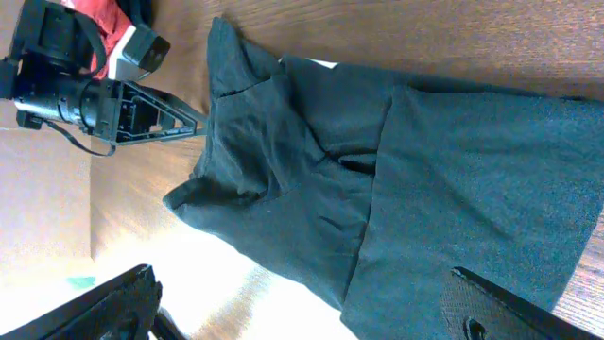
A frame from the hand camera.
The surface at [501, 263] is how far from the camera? ~19.4 cm
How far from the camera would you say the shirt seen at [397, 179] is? ~23.6 cm
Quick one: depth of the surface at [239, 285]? ~39.4 cm
